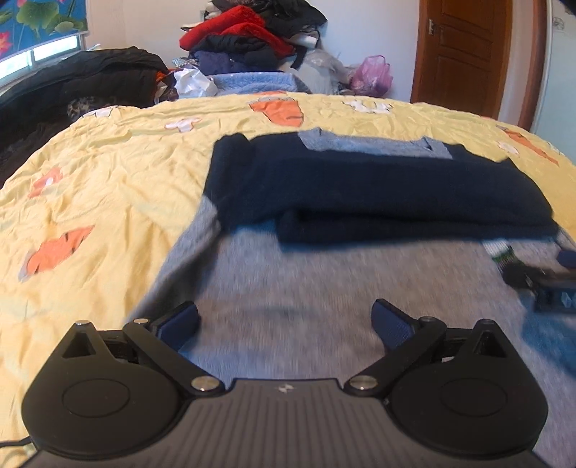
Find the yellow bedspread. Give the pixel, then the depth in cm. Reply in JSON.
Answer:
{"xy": [107, 179], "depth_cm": 26.7}

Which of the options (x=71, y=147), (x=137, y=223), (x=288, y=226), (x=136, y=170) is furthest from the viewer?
(x=71, y=147)

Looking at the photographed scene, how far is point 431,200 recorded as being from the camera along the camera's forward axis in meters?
0.203

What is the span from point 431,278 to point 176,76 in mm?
781

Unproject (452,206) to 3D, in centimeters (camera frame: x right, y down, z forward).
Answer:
(14.4, -2.8, 19.9)

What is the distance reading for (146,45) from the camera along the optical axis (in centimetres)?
183.3

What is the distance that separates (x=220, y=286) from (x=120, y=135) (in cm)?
37.5

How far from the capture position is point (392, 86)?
185.8 centimetres

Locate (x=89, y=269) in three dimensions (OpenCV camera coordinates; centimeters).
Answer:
(-15.1, 2.3, 16.7)

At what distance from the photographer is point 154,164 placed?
0.929 feet

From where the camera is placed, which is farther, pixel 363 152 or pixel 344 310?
pixel 363 152

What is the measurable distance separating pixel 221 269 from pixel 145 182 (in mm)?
161

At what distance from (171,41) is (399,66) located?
2018mm

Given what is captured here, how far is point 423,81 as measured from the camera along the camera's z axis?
1727mm

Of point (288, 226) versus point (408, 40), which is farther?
point (408, 40)

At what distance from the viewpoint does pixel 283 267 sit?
16.9 cm

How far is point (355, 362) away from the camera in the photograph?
0.122 metres

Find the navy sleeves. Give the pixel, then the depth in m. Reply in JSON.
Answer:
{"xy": [360, 187], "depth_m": 0.207}

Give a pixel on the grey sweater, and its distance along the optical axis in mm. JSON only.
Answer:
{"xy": [288, 288], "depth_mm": 157}

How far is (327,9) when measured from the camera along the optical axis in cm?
152.5
